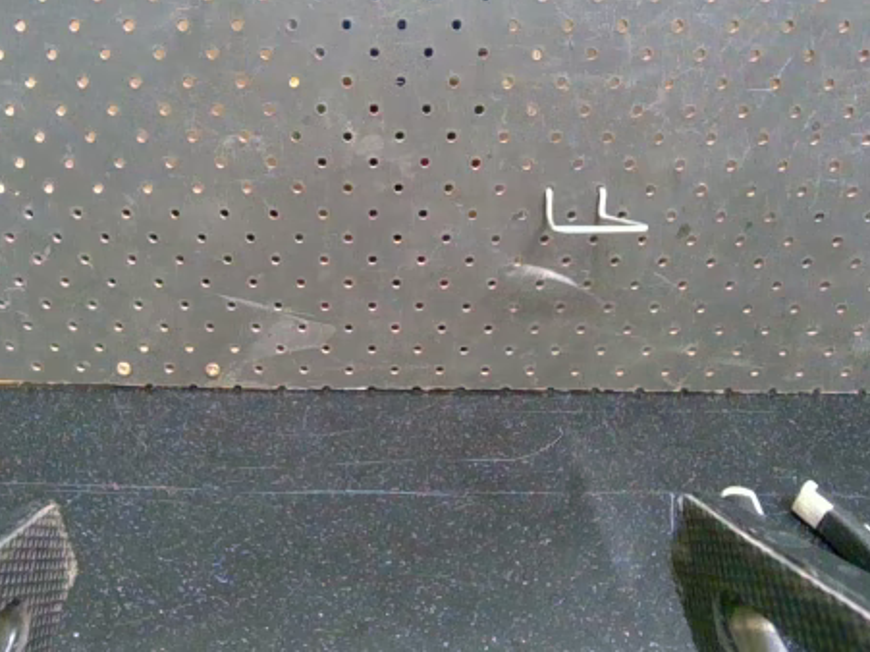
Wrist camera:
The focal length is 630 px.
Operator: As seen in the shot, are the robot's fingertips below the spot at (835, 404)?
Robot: yes
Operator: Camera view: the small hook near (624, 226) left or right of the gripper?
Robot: right
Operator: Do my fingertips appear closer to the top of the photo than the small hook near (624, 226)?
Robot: no
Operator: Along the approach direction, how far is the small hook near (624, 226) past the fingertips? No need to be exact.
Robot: roughly 9 inches
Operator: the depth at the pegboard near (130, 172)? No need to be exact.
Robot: roughly 13 inches
